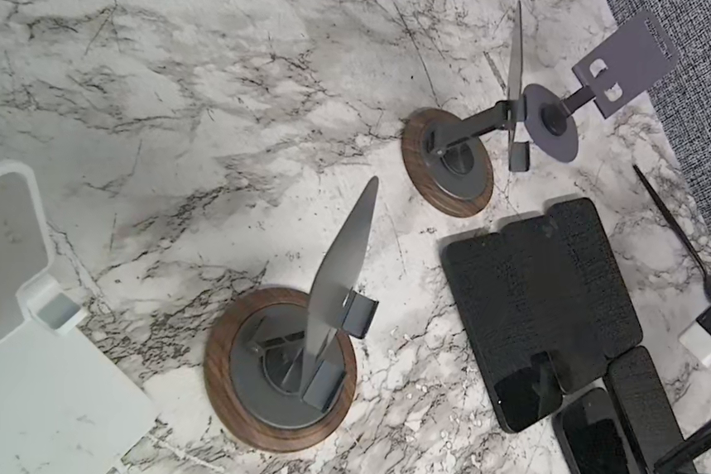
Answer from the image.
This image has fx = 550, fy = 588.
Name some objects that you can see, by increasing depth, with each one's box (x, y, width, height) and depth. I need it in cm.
gray metal phone stand: [204, 178, 174, 274]; 32.4 cm
black smartphone: [441, 232, 122, 200]; 44.2 cm
black smartphone: [501, 216, 107, 177]; 49.1 cm

